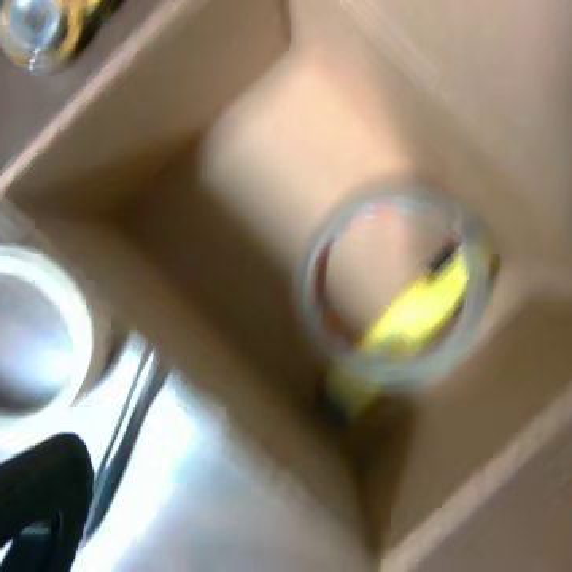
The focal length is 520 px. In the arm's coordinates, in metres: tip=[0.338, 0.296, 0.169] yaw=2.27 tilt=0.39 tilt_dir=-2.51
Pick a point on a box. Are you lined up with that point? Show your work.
Box: at (264, 104)
Spot straight below the gripper: (328, 341)
Gap right in the image ~ -0.032 m
Gap up in the image ~ 0.119 m
Image right, in the arm's axes = (cos(yaw), sin(yaw)) = (cos(2.27), sin(2.27)) = (-0.644, 0.765)
Image up, in the arm's axes = (-sin(yaw), cos(yaw)) = (-0.765, -0.644)
Move = gap right * image right + gap up * image up = -0.032 * (-0.644, 0.765) + 0.119 * (-0.765, -0.644) = (-0.070, -0.101) m
Goal = tip + move = (0.338, 0.296) + (-0.070, -0.101) = (0.268, 0.195) m
Distance to move = sqrt((-0.070)**2 + (-0.101)**2) = 0.123 m
Lined up (within 0.02 m)? 0.123 >= 0.02, so no
